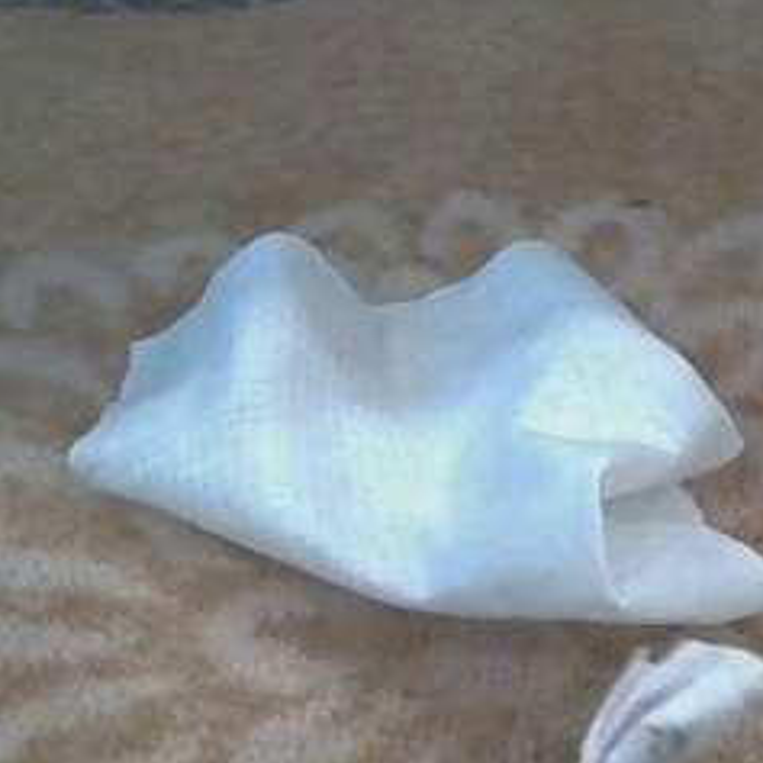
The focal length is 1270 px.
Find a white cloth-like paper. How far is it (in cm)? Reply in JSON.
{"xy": [481, 445], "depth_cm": 27.7}
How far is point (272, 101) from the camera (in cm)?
49.4
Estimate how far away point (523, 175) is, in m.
0.441
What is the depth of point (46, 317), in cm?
36.3
